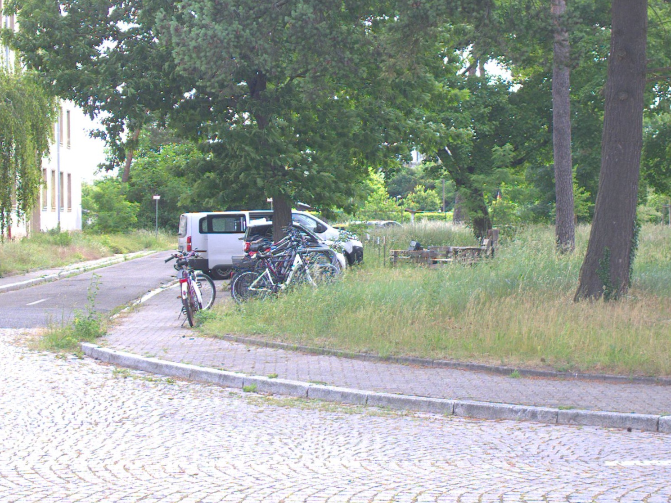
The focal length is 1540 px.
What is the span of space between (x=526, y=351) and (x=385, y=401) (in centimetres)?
237

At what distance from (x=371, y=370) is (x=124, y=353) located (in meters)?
3.65

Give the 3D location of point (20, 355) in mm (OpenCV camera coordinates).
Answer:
(-3679, 1205, 17998)

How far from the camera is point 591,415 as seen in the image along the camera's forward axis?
11.9 metres

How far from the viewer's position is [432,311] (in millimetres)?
19018

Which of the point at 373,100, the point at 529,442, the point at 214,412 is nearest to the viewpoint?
the point at 529,442

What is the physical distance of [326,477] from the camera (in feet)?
29.7

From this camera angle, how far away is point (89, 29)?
107ft

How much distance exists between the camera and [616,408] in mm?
12242

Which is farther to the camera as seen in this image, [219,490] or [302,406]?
[302,406]

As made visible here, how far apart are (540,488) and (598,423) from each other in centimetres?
339

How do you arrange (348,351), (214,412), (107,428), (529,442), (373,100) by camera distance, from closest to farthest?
(529,442)
(107,428)
(214,412)
(348,351)
(373,100)

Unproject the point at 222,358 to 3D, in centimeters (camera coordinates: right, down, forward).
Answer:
(-121, 114, 1655)

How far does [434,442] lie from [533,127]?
46.0 m

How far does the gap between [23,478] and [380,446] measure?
2.59 m

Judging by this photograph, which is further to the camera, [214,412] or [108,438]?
[214,412]

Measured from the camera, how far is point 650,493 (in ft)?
27.3

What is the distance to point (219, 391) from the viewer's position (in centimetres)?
1409

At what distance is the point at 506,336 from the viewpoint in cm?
1600

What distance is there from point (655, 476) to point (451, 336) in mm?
7046

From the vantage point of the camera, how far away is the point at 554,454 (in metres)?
10.0

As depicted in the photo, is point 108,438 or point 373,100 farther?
point 373,100

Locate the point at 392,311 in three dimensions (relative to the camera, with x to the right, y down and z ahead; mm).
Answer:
(712, 743, 19325)
